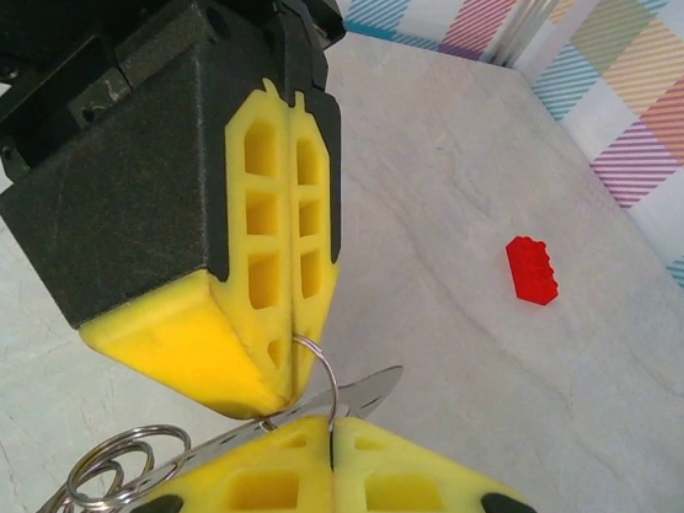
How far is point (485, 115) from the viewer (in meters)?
0.65

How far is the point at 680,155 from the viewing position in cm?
58.5

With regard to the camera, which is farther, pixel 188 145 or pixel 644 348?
pixel 644 348

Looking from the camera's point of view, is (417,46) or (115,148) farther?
(417,46)

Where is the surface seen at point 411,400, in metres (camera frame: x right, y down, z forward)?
(0.049, 0.102, 0.342)

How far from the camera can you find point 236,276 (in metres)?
0.08

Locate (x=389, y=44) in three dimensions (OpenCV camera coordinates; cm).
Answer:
(6.5, -29.3, 67.4)

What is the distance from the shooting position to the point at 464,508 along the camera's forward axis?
0.200ft

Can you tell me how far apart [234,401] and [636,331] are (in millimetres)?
505

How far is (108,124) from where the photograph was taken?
8.0 cm

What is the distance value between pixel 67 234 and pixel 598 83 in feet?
2.48

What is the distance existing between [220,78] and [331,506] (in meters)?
0.07

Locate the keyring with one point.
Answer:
[320, 356]

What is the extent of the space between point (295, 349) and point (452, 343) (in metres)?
0.31

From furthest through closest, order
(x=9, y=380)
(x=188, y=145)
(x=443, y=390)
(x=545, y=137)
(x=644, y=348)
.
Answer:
(x=545, y=137), (x=644, y=348), (x=443, y=390), (x=9, y=380), (x=188, y=145)

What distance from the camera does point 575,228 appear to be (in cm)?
56.4

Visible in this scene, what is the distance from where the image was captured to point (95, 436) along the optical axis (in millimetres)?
252

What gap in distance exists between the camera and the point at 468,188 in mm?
530
